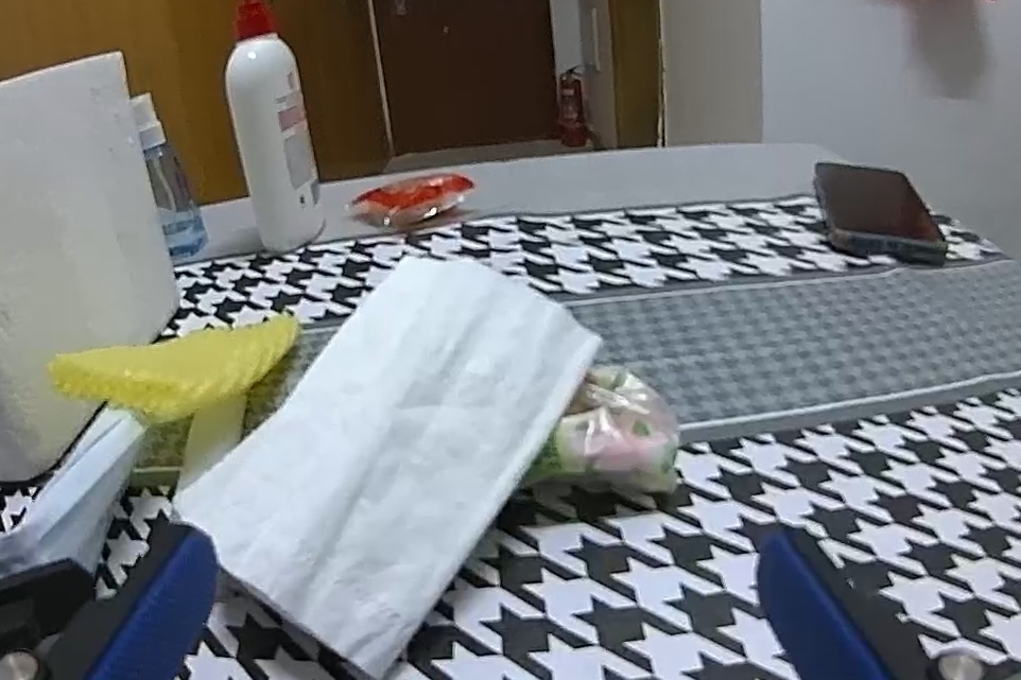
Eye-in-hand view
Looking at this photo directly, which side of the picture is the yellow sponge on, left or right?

Left

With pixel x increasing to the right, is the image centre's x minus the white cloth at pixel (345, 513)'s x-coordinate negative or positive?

Positive

